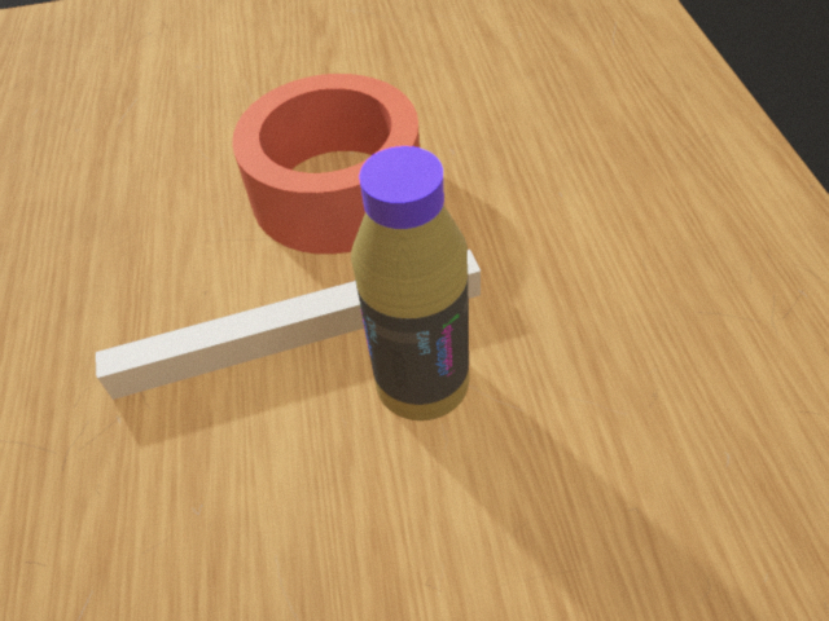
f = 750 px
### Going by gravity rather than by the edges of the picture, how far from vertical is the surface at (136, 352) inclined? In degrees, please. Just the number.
90

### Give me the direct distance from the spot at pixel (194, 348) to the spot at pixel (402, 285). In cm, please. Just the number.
13.8

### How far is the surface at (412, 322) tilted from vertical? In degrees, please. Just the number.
0

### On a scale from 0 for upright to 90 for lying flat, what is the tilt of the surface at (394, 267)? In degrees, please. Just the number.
21

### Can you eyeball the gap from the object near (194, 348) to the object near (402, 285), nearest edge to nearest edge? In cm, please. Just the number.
1.8

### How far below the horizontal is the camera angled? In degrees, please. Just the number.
51

